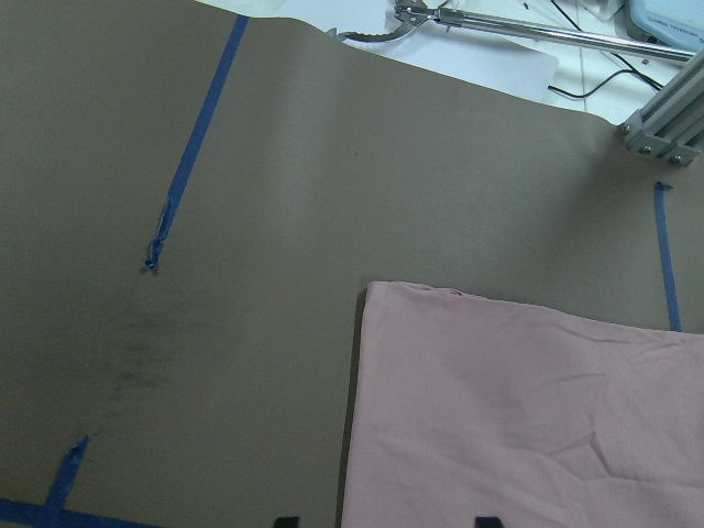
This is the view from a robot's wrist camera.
further back: the surface at [261, 52] or the surface at [628, 77]: the surface at [628, 77]
the surface at [362, 323] z-depth: 35cm
the surface at [362, 323] ↔ the surface at [628, 77] distance: 59cm
viewer distance to the surface at [205, 20]: 44cm
measured depth of the surface at [691, 497]: 35cm
